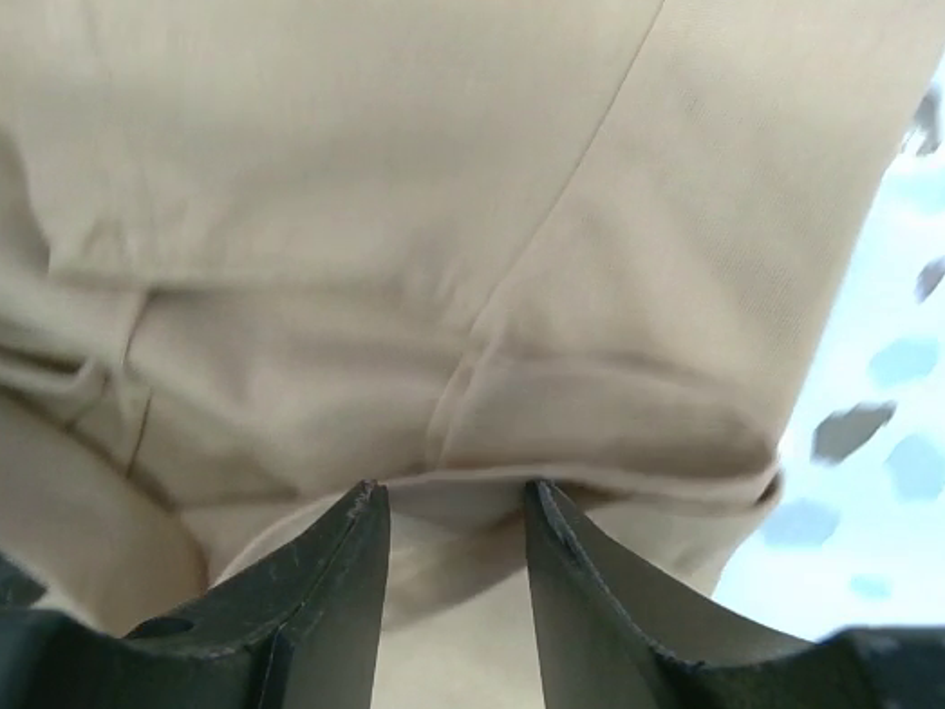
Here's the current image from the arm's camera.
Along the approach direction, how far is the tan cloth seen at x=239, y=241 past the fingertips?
approximately 50 mm
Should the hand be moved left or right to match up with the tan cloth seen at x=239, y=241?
left
